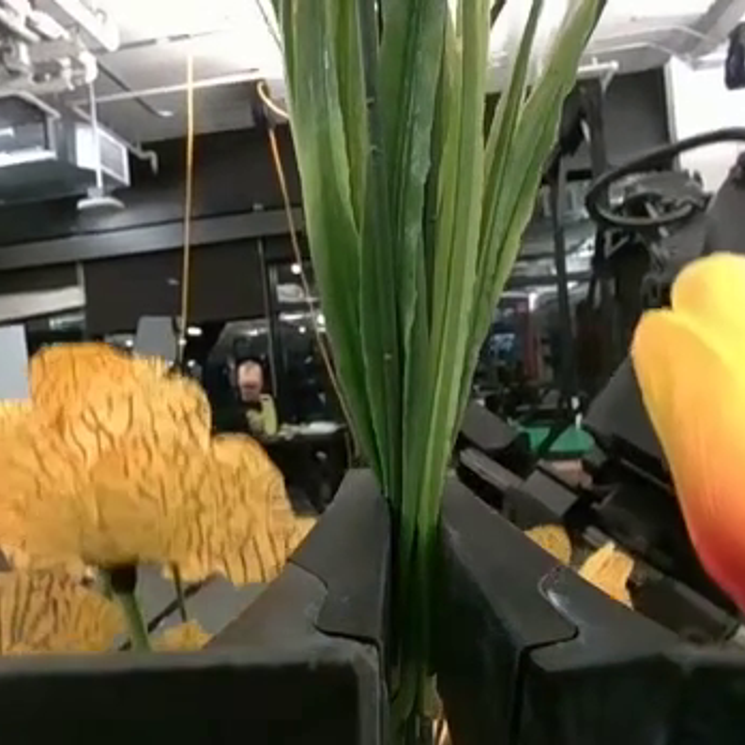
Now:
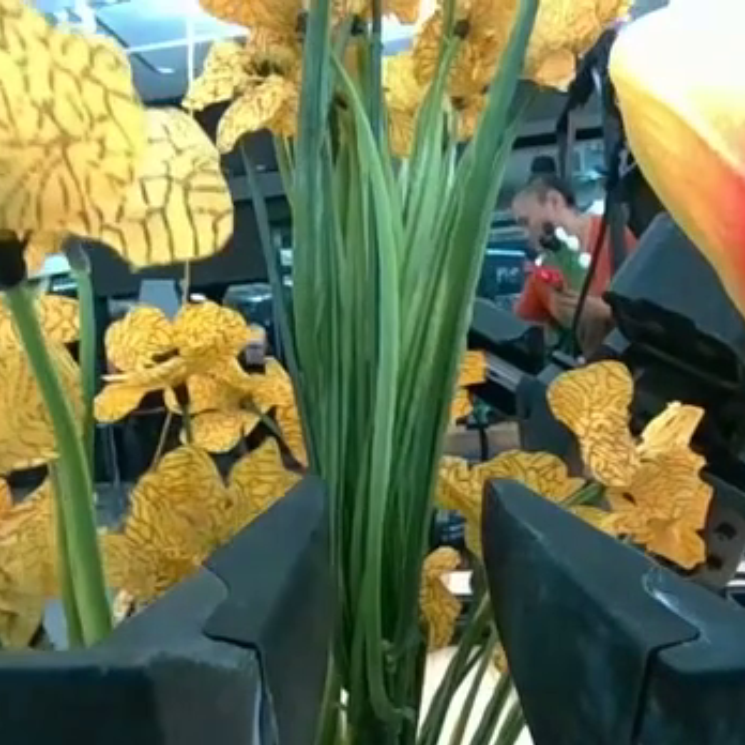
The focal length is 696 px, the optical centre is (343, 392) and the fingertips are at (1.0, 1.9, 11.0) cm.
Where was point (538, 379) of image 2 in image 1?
[525, 487]
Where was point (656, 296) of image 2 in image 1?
[624, 434]
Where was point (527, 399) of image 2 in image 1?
[516, 505]
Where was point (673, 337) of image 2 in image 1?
[650, 459]
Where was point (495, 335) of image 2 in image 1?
[486, 443]
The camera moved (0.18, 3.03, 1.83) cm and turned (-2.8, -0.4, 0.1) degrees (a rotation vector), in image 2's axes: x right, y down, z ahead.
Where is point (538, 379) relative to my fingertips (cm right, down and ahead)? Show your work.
In image 1: (525, 487)
Lens distortion: small
With the camera's turn undone = (525, 487) rotated by (2.8, 0.4, -0.1) degrees = (529, 452)
Disparity in y = 452 - 379 = 73 px
Pixels from centre = 452 - 392 = 60 px
Depth = (focal length * move down - pixels from centre * move ahead) / disparity = (696 * 3.03 - 60 * 1.83) / 73 = (2108.88 - 109.8) / 73 = 1999.08 / 73 = 27.4 cm
Right of the camera = (x - centre x) * depth / focal length = (538 - 343) * 27.4 / 696 = 7.7 cm
Down from the camera = (y - centre y) * depth / focal length = (379 - 392) * 27.4 / 696 = -0.5 cm
From the fingertips = (right, down, depth) - fingertips = (7.7, -0.5, 27.4) - (1.0, 1.9, 11.0) = (6.7, -2.4, 16.4) cm
Is that point where the fingertips would close? no
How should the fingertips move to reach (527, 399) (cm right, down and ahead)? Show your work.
In image 1: (516, 505)
Lens distortion: small
With the camera's turn undone = (516, 505) rotated by (2.8, 0.4, -0.1) degrees = (520, 470)
Disparity in y = 470 - 399 = 71 px
Pixels from centre = 470 - 392 = 78 px
Depth = (focal length * move down - pixels from centre * move ahead) / disparity = (696 * 3.03 - 78 * 1.83) / 71 = (2108.88 - 142.74) / 71 = 1966.14 / 71 = 27.7 cm
Right of the camera = (x - centre x) * depth / focal length = (527 - 343) * 27.7 / 696 = 7.3 cm
Down from the camera = (y - centre y) * depth / focal length = (399 - 392) * 27.7 / 696 = 0.3 cm
From the fingertips = (right, down, depth) - fingertips = (7.3, 0.3, 27.7) - (1.0, 1.9, 11.0) = (6.3, -1.6, 16.7) cm
Is that point where the fingertips would close? no
